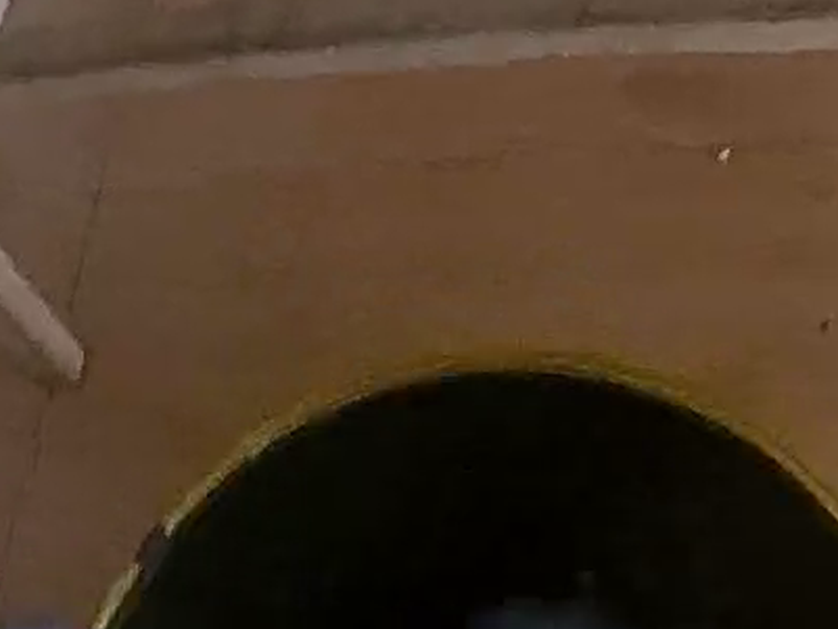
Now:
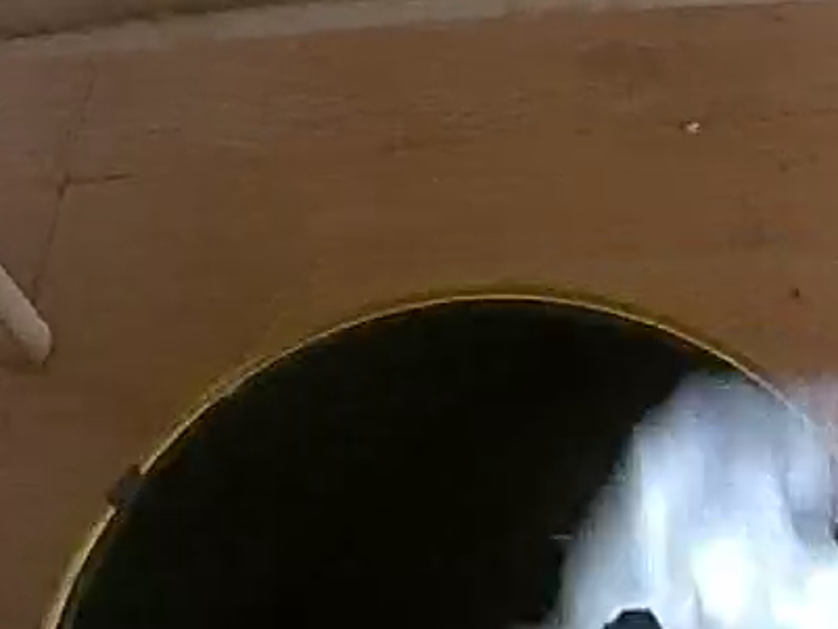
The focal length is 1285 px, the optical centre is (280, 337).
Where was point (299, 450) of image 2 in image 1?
[324, 506]
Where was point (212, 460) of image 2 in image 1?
[237, 518]
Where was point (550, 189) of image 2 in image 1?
[582, 219]
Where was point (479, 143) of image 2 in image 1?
[511, 171]
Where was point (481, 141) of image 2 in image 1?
[513, 169]
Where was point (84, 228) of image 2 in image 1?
[117, 252]
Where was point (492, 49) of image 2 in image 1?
[524, 75]
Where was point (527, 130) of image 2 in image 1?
[559, 159]
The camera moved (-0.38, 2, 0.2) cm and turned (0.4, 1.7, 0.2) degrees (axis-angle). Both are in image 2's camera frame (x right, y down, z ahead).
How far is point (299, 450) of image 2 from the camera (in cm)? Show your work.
Match in image 1: (324, 506)
Lens distortion: small
With the camera's turn undone = (324, 506) rotated by (-0.4, -1.7, -0.2) degrees = (286, 515)
Shift in y = 515 - 450 = 65 px
Pixels from centre = 515 - 337 = 178 px
Depth = (focal length * move down - pixels from centre * move ahead) / shift = (1285 * 2 - 178 * 0.2) / 65 = (2570 - 35.6) / 65 = 2534.4 / 65 = 39.0 cm
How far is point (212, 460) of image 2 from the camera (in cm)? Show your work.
Match in image 1: (237, 518)
Lens distortion: small
With the camera's turn undone = (237, 518) rotated by (-0.4, -1.7, -0.2) degrees = (199, 528)
Shift in y = 528 - 460 = 68 px
Pixels from centre = 528 - 337 = 191 px
Depth = (focal length * move down - pixels from centre * move ahead) / shift = (1285 * 2 - 191 * 0.2) / 68 = (2570 - 38.2) / 68 = 2531.8 / 68 = 37.2 cm
